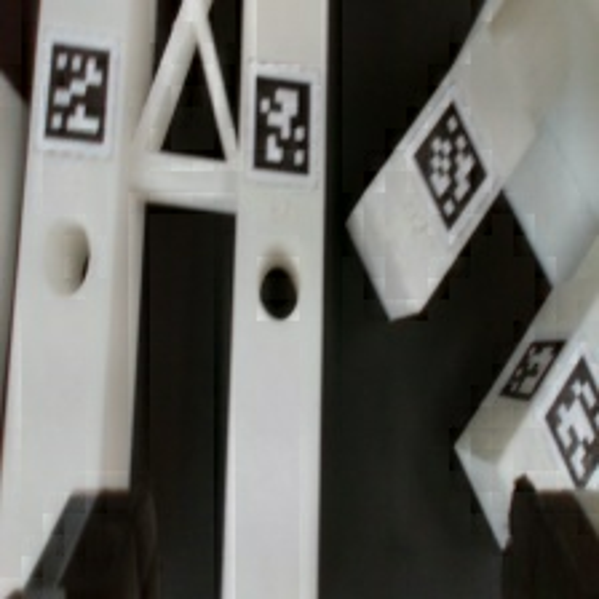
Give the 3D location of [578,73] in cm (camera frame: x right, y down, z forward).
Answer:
(10.5, -4.7, 16.1)

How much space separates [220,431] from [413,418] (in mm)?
78

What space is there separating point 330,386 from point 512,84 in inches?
3.69

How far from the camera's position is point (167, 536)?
0.531 feet

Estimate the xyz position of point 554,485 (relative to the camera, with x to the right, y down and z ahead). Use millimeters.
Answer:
(85, 36, 143)

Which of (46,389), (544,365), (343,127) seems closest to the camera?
(46,389)

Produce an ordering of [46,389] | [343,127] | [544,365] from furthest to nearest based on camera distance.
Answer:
1. [343,127]
2. [544,365]
3. [46,389]

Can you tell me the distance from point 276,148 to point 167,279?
0.06 meters

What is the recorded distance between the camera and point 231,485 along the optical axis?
135 millimetres

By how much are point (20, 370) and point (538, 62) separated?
0.623ft

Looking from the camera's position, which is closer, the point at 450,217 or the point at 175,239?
the point at 450,217

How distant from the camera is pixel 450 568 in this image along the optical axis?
0.553ft

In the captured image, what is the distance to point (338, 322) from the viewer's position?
6.84 inches

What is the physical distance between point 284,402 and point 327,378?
3.6 cm

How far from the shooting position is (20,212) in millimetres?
162

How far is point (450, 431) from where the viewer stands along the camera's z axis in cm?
17.3

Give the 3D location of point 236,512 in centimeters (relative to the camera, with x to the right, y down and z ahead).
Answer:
(-2.1, 3.9, 13.5)

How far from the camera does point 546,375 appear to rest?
150mm

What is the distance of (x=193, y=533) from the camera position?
162mm

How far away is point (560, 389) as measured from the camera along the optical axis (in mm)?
146

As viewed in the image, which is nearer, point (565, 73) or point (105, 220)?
point (105, 220)

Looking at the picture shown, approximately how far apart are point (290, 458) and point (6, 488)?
0.09m

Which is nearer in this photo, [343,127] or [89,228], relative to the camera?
[89,228]
